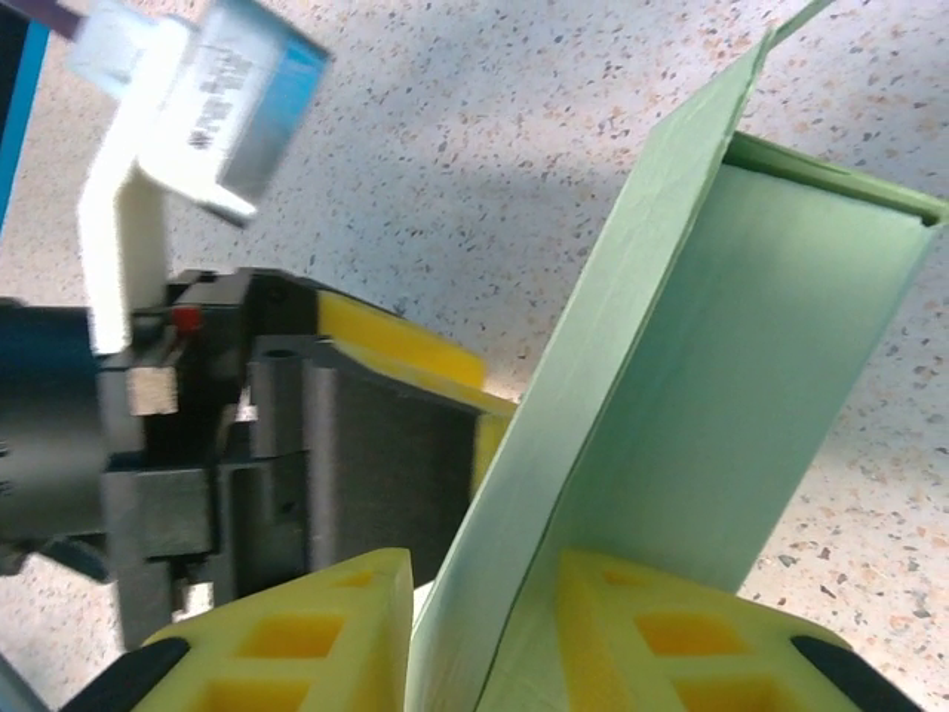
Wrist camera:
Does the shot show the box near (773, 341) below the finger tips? No
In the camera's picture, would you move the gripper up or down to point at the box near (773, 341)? Up
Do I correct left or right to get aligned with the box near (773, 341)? Right
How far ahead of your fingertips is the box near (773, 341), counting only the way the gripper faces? 1.2 cm
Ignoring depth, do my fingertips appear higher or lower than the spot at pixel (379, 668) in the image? Higher
